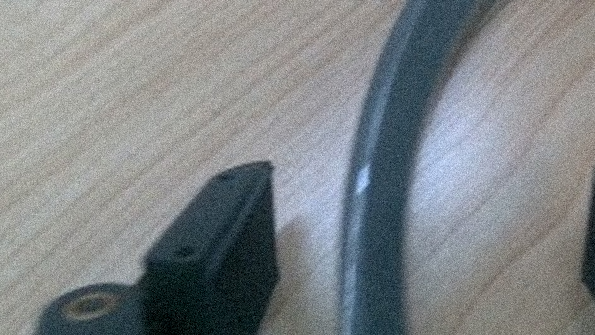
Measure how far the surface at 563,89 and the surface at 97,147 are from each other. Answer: Approximately 110 mm
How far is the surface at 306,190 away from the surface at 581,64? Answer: Approximately 73 mm
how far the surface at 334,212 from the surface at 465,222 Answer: Approximately 29 mm
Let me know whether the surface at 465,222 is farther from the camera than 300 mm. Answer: No
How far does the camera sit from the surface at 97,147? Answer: Approximately 135 mm
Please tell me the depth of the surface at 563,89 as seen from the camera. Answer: Approximately 123 mm
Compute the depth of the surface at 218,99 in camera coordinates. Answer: Approximately 135 mm
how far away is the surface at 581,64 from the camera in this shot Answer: Approximately 125 mm
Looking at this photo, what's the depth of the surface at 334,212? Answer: Approximately 121 mm
